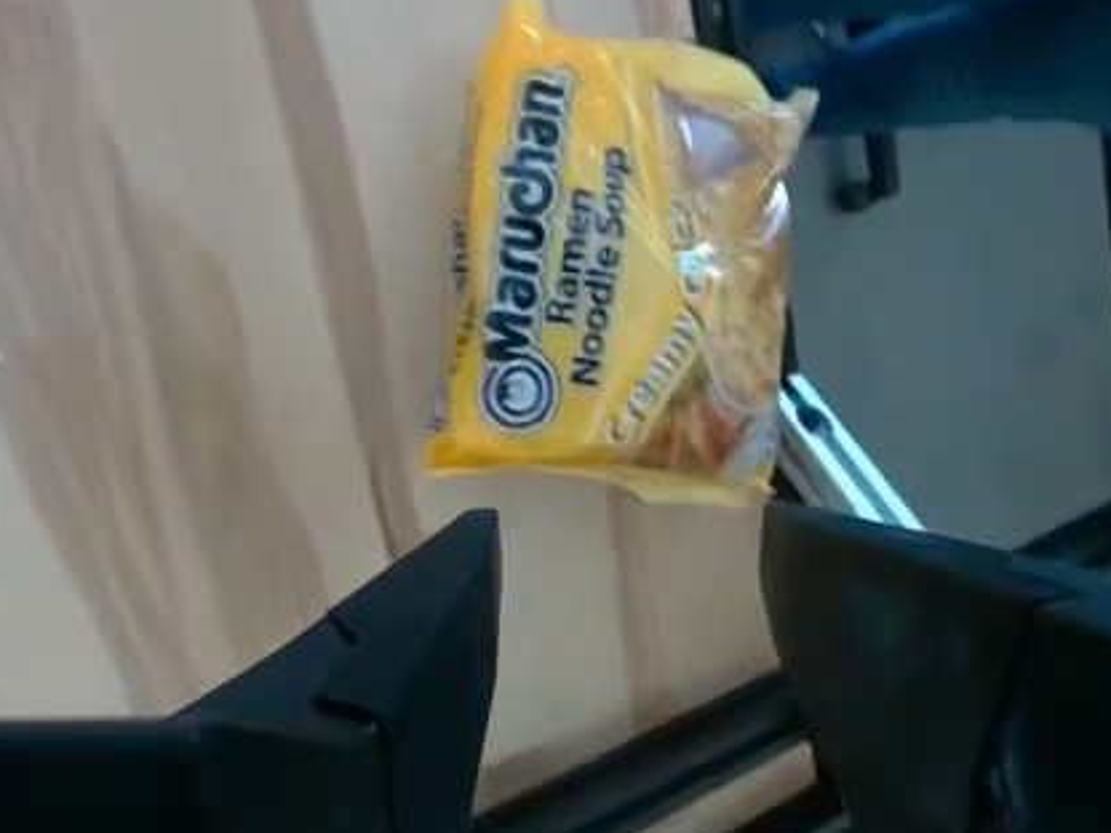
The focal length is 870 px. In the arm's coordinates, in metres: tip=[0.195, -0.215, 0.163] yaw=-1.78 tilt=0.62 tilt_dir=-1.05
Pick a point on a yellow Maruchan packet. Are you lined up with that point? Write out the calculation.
Yellow Maruchan packet: pixel (623, 252)
Spot straight below the gripper: (332, 491)
Error right in the picture: about 0.069 m
Error up in the picture: about 0.066 m
Picture right, in the arm's axes = (cos(yaw), sin(yaw)) = (cos(-1.78), sin(-1.78)) = (-0.208, -0.978)
Picture up, in the arm's axes = (-sin(yaw), cos(yaw)) = (0.978, -0.208)
Move = error right * picture right + error up * picture up = 0.069 * (-0.208, -0.978) + 0.066 * (0.978, -0.208) = (0.050, -0.081) m
New position = tip + move = (0.195, -0.215) + (0.050, -0.081) = (0.245, -0.296) m
Length of the move = sqrt(0.050^2 + (-0.081)^2) = 0.095 m
Lined up (within 0.02 m)? 0.095 >= 0.02, so no
